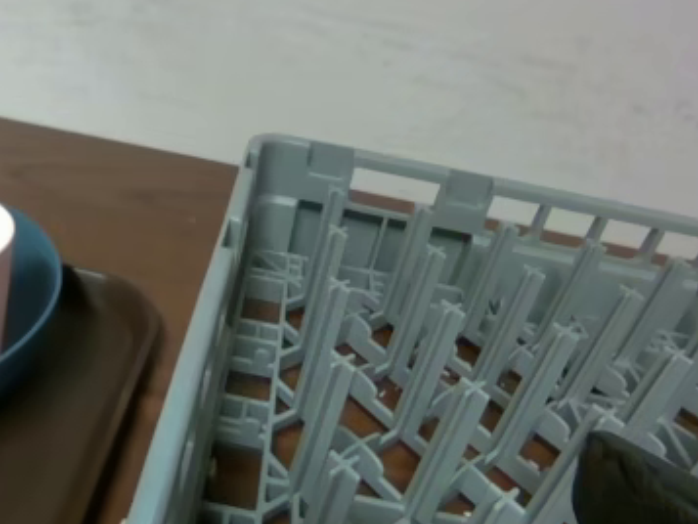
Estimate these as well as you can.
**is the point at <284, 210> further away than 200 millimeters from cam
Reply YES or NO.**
YES.

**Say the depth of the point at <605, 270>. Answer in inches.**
Somewhere near 16.9 inches.

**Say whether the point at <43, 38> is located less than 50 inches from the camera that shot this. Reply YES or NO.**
YES.

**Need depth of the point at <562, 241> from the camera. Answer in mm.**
The camera is 492 millimeters from the point at <562, 241>.

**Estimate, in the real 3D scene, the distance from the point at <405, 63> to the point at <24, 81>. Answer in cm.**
roughly 34.9 centimeters

